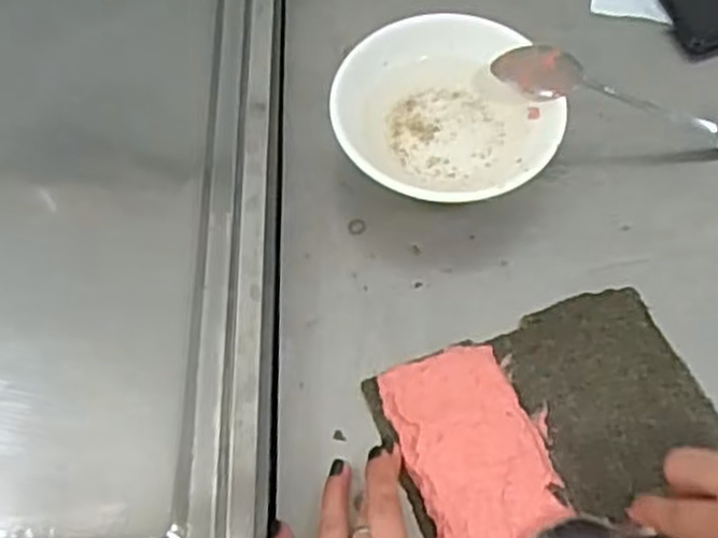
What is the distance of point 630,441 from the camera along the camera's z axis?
45.8 centimetres

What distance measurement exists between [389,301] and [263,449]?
0.118 m

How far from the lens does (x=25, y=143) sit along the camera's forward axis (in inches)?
23.01

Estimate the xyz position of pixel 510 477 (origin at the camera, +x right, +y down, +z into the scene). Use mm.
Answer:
(83, 114, 444)

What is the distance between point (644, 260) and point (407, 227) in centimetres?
15.1

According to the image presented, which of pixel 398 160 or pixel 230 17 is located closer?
pixel 398 160

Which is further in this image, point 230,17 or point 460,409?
point 230,17

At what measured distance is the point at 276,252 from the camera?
52.7cm

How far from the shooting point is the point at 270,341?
49.5 cm

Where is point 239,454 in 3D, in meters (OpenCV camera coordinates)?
(-0.061, 0.095, 0.416)

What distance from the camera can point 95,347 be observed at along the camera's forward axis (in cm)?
50.5

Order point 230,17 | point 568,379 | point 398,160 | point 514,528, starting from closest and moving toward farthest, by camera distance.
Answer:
1. point 514,528
2. point 568,379
3. point 398,160
4. point 230,17

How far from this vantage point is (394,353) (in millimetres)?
491

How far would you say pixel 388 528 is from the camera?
0.404 metres

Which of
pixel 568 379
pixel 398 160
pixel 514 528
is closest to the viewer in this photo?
pixel 514 528

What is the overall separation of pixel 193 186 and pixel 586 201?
0.263 m

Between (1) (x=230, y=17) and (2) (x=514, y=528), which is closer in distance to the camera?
(2) (x=514, y=528)

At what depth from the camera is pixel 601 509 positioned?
442 millimetres

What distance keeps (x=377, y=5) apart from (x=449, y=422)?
13.41 inches

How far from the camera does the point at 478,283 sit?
0.514m

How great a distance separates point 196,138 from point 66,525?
0.269 m

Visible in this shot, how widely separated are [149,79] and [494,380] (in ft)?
1.098

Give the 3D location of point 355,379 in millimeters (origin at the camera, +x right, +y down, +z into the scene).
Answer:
(-2, 66, 482)
